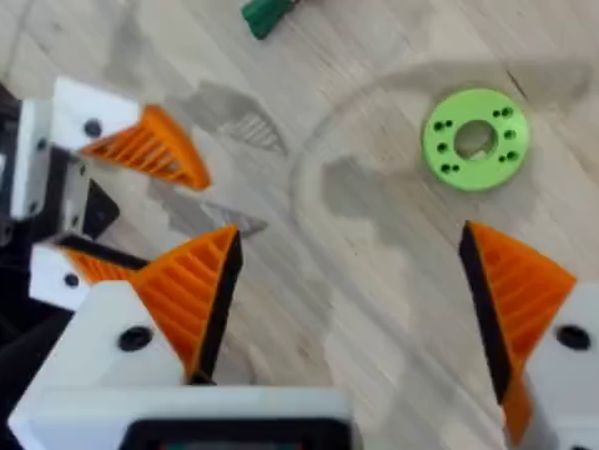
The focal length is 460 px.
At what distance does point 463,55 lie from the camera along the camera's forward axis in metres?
0.39

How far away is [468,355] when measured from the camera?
0.47 metres

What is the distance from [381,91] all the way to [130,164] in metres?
0.23

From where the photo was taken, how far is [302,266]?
1.566ft

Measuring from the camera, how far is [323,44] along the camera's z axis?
0.41 meters

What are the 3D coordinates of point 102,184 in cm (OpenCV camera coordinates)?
(-20.5, -4.3, 50.1)

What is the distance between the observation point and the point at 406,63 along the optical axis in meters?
0.40

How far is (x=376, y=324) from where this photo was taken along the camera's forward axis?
1.569ft

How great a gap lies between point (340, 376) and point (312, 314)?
80 mm

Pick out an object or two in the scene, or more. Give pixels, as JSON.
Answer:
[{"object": "vegetable", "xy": [265, 15]}]

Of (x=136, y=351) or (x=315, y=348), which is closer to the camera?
(x=136, y=351)

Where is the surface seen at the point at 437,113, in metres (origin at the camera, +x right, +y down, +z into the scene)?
(0.119, -0.097, 0.384)

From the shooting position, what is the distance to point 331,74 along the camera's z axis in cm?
41.5

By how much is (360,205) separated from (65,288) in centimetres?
25.6

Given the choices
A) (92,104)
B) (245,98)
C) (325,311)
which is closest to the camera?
(92,104)

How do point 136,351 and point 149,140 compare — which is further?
point 149,140

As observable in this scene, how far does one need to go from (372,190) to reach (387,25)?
149 millimetres

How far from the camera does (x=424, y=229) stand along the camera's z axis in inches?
17.19
